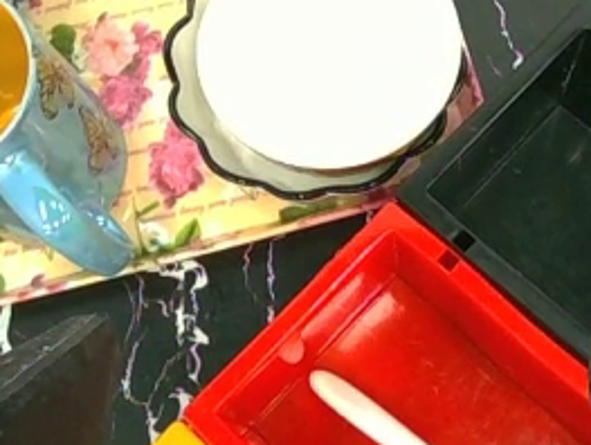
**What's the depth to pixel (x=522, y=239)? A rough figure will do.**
418 mm

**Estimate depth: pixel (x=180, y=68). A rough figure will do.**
419 mm

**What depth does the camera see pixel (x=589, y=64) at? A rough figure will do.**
387 mm

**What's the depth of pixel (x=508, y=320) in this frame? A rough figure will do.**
337 mm

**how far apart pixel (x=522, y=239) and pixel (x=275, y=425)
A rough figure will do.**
147 mm

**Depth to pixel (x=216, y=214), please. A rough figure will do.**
444 mm

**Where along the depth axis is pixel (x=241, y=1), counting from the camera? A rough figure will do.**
392 mm

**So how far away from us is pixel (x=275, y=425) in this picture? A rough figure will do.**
410 mm

